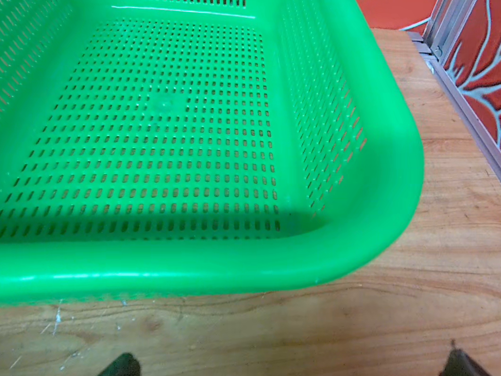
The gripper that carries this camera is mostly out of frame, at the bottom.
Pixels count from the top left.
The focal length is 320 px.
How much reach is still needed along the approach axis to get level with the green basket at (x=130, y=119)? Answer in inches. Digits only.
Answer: 7.0
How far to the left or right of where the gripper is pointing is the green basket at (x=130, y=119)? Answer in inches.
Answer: left: 5.0
